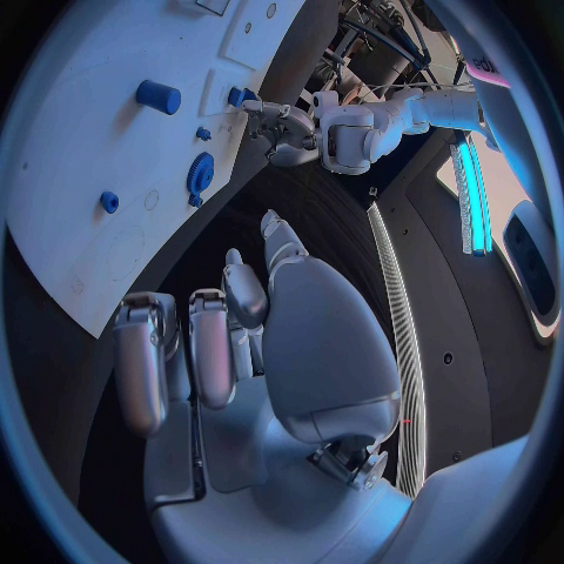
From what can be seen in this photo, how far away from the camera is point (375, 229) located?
7.270 feet

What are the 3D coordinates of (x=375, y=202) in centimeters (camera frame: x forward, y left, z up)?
(238.5, -175.6, 112.5)

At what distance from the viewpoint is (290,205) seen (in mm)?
1145

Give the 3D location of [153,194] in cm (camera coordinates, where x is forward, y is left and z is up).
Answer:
(15.3, 15.6, 8.8)

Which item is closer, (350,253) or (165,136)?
(165,136)

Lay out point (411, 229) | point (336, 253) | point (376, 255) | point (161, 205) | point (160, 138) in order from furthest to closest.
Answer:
point (376, 255) > point (411, 229) > point (336, 253) > point (161, 205) > point (160, 138)

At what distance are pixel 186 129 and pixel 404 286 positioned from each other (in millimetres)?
2035

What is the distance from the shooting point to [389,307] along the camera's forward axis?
1.556 metres

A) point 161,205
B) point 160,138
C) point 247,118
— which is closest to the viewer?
point 160,138

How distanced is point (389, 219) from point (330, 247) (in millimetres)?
1535

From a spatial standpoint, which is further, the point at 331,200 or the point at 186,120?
the point at 331,200

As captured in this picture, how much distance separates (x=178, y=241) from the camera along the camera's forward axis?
28.8cm

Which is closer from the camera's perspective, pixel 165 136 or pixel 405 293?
pixel 165 136

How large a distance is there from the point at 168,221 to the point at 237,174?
0.993ft

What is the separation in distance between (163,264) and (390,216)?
2.671 m

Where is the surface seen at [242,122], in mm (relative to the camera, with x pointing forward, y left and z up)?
(265, 73, 266)

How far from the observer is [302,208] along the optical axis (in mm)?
1230

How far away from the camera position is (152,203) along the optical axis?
15.8 centimetres

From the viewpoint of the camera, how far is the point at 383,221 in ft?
6.831

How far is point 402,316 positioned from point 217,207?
5.963 ft

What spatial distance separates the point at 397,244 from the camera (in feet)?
5.602

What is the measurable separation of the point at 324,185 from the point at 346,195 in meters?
0.606

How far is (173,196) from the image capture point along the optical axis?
0.646 feet
